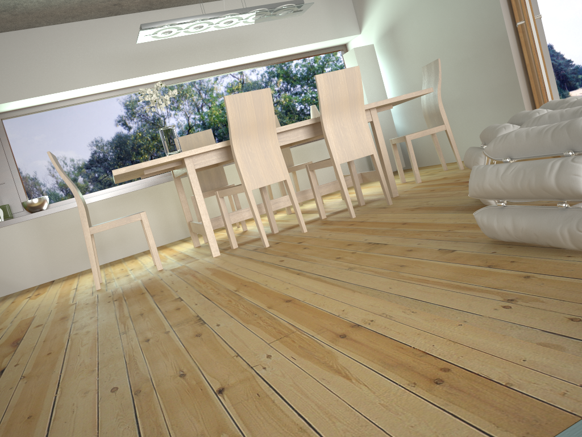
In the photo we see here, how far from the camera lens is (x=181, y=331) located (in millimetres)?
1919

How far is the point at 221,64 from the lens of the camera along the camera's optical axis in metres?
5.85

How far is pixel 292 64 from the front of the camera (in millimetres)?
6472

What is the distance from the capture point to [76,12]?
16.1ft

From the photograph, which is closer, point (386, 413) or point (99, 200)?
point (386, 413)

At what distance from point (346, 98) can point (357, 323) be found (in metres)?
2.34

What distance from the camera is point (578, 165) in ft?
4.66

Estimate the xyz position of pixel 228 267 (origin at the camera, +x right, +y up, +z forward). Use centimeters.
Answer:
(-37, -38, 300)

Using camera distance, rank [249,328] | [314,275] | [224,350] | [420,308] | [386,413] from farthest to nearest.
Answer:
[314,275] > [249,328] > [224,350] > [420,308] > [386,413]

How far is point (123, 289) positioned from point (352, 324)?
2184mm

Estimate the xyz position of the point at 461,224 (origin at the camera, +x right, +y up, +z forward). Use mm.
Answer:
(806, -100, 2386)

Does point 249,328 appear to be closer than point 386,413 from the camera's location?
No

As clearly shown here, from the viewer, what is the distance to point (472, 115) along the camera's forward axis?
504 centimetres

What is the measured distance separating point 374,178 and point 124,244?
2720 mm

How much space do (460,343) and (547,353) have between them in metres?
0.19

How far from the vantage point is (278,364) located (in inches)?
52.9

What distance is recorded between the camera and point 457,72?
5.05m

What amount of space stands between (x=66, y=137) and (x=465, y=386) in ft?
17.7

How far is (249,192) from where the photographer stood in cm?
332

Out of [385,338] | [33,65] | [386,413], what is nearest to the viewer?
[386,413]

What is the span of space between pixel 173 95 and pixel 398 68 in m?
3.01

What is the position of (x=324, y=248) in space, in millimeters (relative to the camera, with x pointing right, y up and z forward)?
(183, -246, 2725)

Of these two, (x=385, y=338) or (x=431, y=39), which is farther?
(x=431, y=39)
